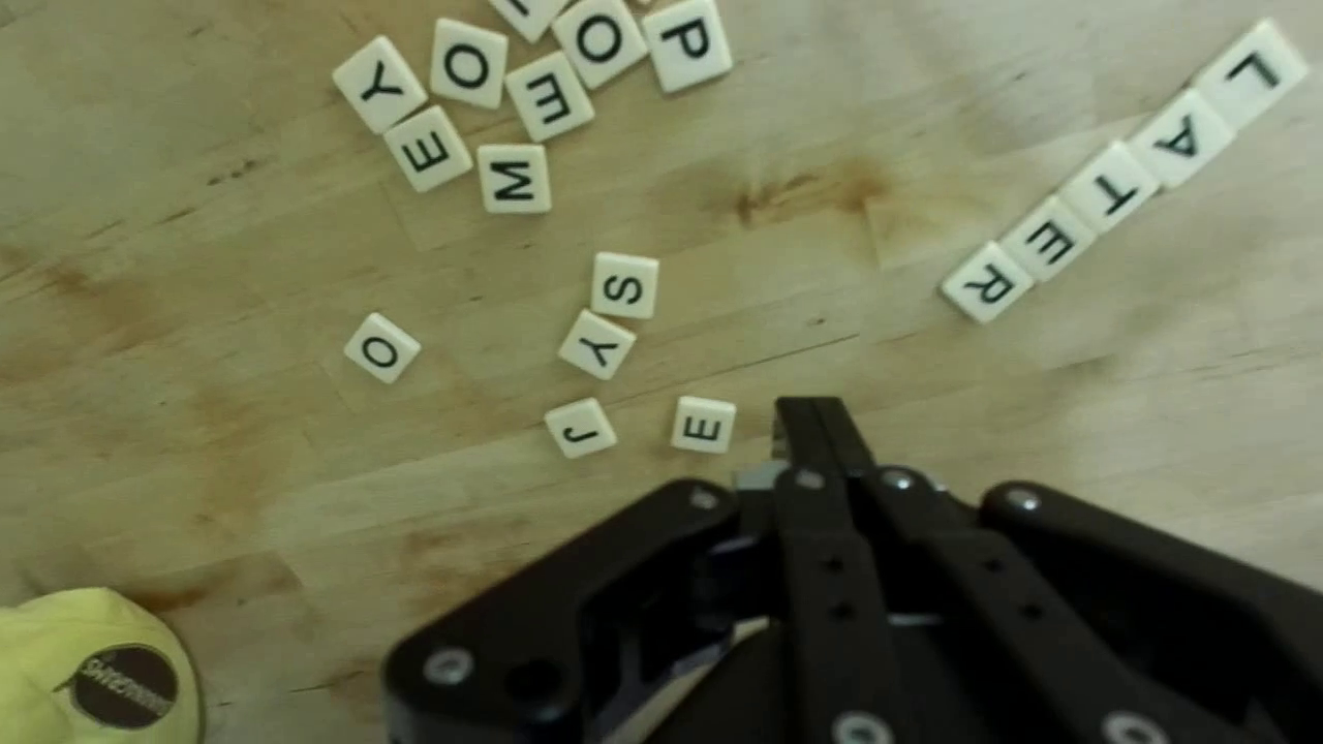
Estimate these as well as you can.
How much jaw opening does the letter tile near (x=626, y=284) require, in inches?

I'd put it at 0.7 inches.

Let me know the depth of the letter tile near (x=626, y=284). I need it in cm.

22.8 centimeters.

